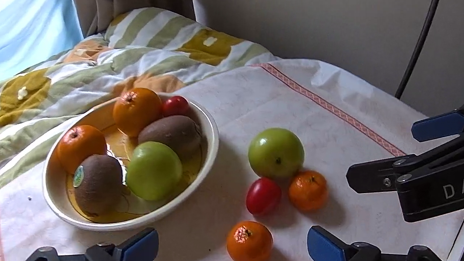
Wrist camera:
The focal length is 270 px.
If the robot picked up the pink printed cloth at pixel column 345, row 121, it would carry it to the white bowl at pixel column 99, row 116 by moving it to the left in the frame.
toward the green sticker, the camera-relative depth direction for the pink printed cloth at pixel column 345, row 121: closer
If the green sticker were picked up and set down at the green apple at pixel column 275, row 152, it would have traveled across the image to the right.
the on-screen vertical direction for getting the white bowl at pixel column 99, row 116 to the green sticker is down
